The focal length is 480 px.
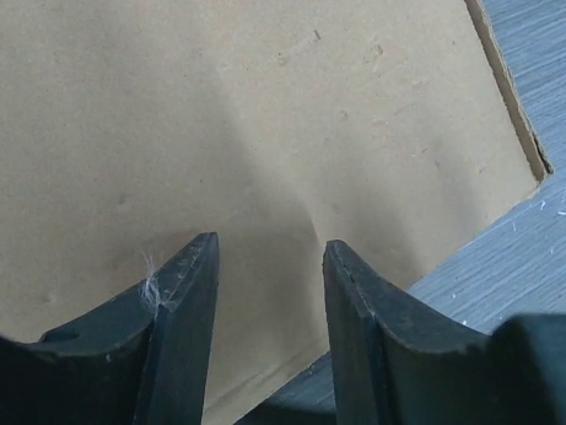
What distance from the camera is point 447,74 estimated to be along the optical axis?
19.5cm

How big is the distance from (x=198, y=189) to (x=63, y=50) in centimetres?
6.0

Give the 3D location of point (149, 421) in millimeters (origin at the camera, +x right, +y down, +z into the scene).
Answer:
(-20, 31, 71)

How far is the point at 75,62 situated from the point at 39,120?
0.021 metres

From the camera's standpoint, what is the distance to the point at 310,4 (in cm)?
17.5

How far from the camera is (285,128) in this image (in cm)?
17.0

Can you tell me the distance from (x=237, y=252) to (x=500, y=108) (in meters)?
0.129

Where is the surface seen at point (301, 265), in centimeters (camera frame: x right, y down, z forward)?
(0.6, 1.9, 17.1)

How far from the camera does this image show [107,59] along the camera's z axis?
14.9cm

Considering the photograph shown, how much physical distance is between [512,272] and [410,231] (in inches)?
4.92

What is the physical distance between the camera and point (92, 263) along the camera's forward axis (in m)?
0.146

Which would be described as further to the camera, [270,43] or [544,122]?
[544,122]

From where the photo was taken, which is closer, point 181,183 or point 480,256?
point 181,183

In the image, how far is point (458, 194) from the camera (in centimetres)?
19.5

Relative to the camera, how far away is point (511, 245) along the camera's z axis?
27.6cm

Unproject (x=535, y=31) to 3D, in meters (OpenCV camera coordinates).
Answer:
(0.145, -0.104, 0.271)

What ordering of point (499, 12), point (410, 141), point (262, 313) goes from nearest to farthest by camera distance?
1. point (262, 313)
2. point (410, 141)
3. point (499, 12)

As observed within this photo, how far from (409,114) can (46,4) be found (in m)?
0.133

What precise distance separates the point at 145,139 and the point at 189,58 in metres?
0.031

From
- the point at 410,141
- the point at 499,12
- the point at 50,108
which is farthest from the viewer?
the point at 499,12

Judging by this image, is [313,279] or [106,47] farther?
[313,279]

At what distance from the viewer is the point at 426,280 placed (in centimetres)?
25.4

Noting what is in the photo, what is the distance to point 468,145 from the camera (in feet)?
0.649
